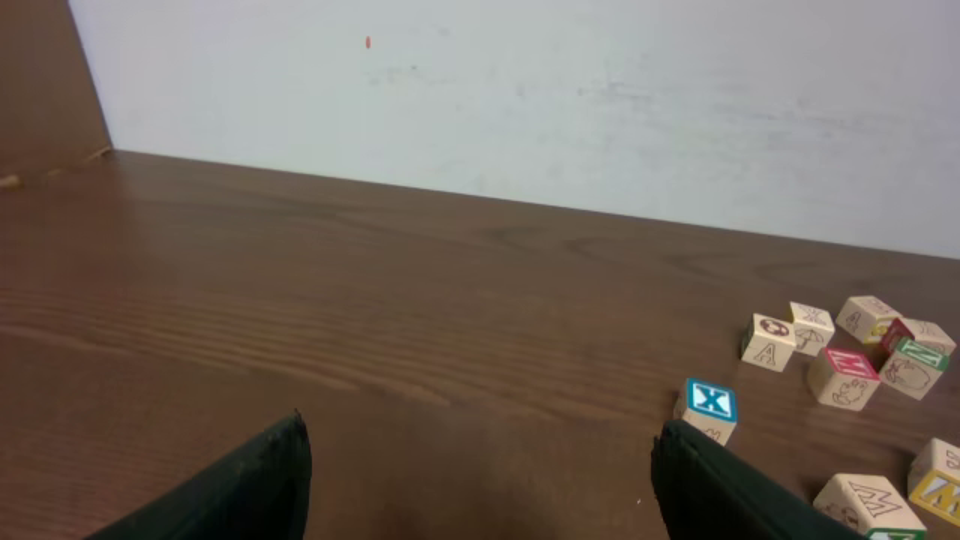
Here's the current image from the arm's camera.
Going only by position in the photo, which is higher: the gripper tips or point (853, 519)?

The gripper tips are higher in the photo.

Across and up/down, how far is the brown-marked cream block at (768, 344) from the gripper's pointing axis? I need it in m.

You'd move 0.22 m right and 0.14 m down.

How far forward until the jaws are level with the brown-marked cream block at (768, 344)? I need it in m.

About 0.24 m, forward only.

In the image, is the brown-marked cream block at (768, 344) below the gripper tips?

No.

